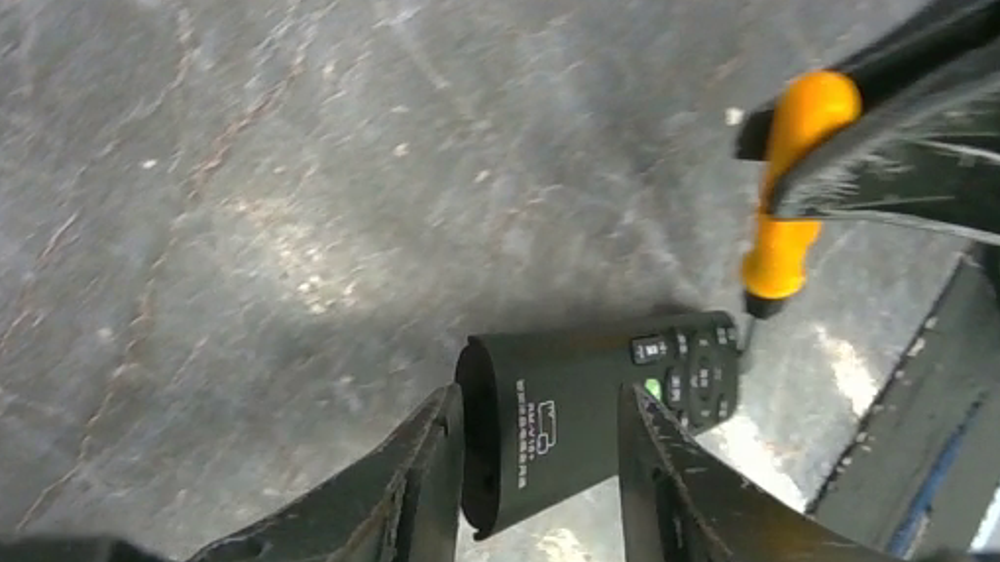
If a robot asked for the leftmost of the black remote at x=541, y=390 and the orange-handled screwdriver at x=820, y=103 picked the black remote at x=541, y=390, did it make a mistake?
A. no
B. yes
A
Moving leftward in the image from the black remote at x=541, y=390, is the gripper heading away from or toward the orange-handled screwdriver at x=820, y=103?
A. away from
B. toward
A
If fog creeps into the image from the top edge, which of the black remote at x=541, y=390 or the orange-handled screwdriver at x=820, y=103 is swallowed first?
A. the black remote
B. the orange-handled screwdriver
B
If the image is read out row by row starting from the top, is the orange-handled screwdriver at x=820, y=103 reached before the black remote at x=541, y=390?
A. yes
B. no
A
